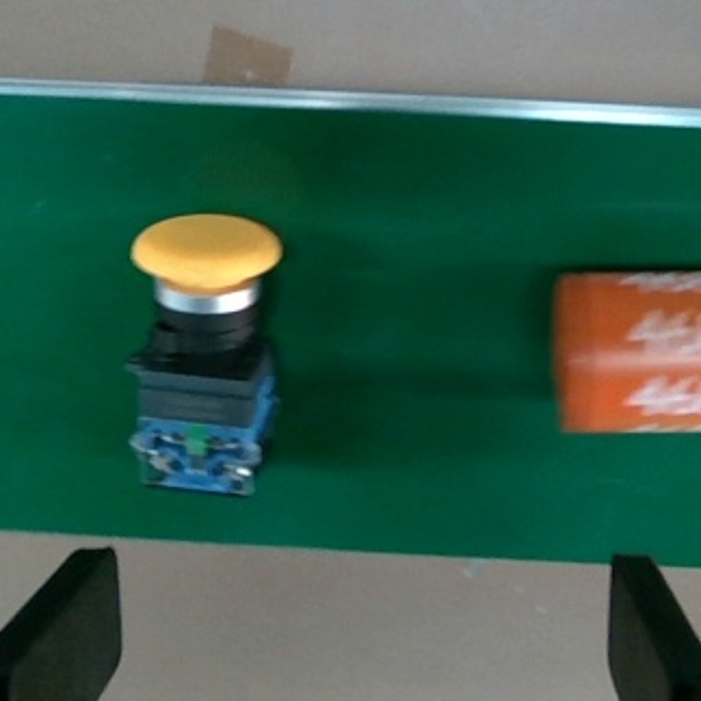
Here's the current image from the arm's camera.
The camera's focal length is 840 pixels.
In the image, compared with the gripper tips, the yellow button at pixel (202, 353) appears higher.
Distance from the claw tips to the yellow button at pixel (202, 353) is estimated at 0.093 meters.
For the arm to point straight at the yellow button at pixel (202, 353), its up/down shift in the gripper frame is 0.029 meters up.
